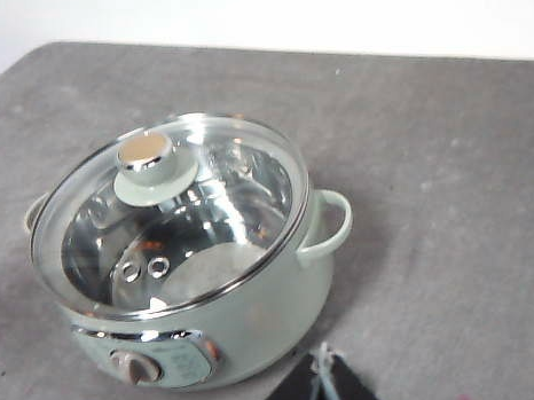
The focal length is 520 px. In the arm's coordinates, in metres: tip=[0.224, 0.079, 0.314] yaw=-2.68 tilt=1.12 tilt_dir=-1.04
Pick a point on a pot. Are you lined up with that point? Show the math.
Pot: pixel (261, 318)
Going straight down, the gripper lands: below the image
Error right in the image ≈ -0.078 m
Error up in the image ≈ 0.172 m
Image right, in the arm's axes = (cos(yaw), sin(yaw)) = (cos(-2.68), sin(-2.68)) = (-0.895, -0.445)
Image up, in the arm's axes = (-sin(yaw), cos(yaw)) = (0.445, -0.895)
Move = error right × image right + error up × image up = -0.078 × (-0.895, -0.445) + 0.172 × (0.445, -0.895) = (0.146, -0.119) m
Goal = tip + move = (0.224, 0.079) + (0.146, -0.119) = (0.370, -0.040) m
Distance to move = √(0.146² + (-0.119)²) = 0.188 m
Lined up (within 0.02 m)? 0.188 ≥ 0.02, so no
